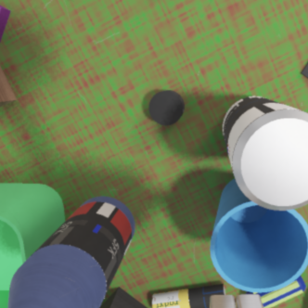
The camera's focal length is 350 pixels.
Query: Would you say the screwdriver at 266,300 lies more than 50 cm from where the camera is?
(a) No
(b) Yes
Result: (a)
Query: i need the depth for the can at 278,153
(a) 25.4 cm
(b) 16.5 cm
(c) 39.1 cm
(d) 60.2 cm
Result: (b)
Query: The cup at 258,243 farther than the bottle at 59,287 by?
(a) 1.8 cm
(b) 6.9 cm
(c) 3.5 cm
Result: (b)
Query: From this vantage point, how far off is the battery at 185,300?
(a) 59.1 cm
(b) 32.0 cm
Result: (b)
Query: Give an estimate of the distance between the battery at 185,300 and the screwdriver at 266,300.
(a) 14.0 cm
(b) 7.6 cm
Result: (b)
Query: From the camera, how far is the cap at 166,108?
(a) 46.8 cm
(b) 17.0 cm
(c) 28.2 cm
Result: (c)
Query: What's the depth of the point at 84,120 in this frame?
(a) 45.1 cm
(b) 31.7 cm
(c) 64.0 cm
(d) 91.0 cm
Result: (b)
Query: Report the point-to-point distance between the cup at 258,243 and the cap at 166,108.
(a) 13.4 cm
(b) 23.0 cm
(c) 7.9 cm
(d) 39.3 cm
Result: (a)
